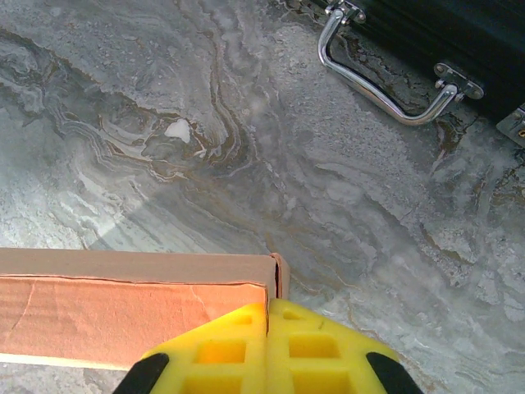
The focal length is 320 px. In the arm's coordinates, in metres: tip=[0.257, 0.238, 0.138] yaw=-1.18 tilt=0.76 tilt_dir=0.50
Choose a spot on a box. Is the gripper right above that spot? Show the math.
Box: at (123, 316)
Going straight down, the gripper lands at: (287, 308)
Error right in the picture ≈ -0.049 m
Error up in the picture ≈ 0.001 m
Picture right, in the arm's axes = (cos(yaw), sin(yaw)) = (cos(-1.18), sin(-1.18)) = (0.381, -0.925)
Picture up, in the arm's axes = (-sin(yaw), cos(yaw)) = (0.925, 0.381)
Move = error right × picture right + error up × picture up = -0.049 × (0.381, -0.925) + 0.001 × (0.925, 0.381) = (-0.018, 0.046) m
Target = tip + move = (0.257, 0.238) + (-0.018, 0.046) = (0.239, 0.284) m
Distance to move = √((-0.018)² + 0.046²) = 0.049 m
Lined up (within 0.02 m)? 0.049 ≥ 0.02, so no
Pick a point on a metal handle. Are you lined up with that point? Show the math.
Metal handle: at (378, 98)
Going straight down, the gripper lands at: (287, 308)
Error right in the picture ≈ 0.073 m
Error up in the picture ≈ 0.143 m
Picture right, in the arm's axes = (cos(yaw), sin(yaw)) = (cos(-1.18), sin(-1.18)) = (0.381, -0.925)
Picture up, in the arm's axes = (-sin(yaw), cos(yaw)) = (0.925, 0.381)
Move = error right × picture right + error up × picture up = 0.073 × (0.381, -0.925) + 0.143 × (0.925, 0.381) = (0.160, -0.013) m
Target = tip + move = (0.257, 0.238) + (0.160, -0.013) = (0.417, 0.225) m
Distance to move = √(0.160² + (-0.013)²) = 0.161 m
Lined up (within 0.02 m)? 0.161 ≥ 0.02, so no
